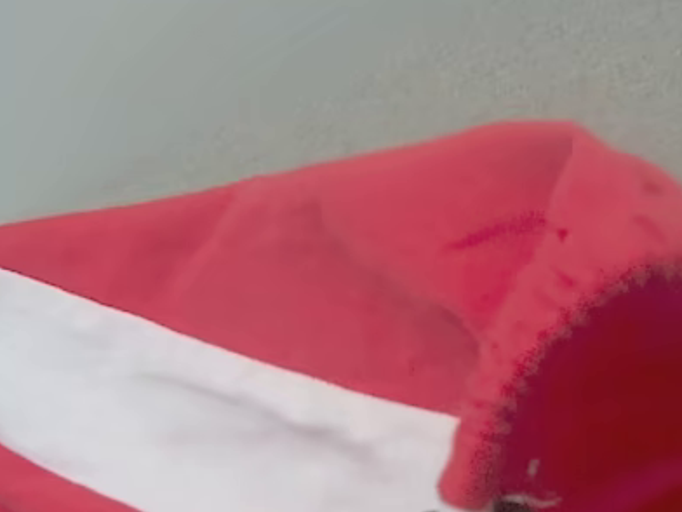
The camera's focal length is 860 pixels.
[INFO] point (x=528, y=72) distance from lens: 29.2 cm
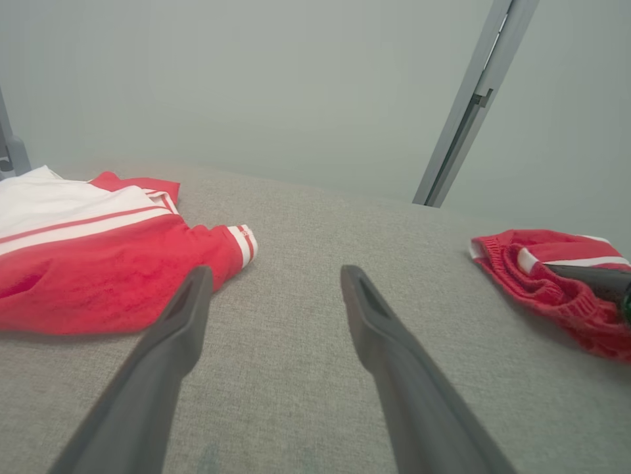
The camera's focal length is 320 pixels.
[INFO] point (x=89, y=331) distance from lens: 16.4 cm
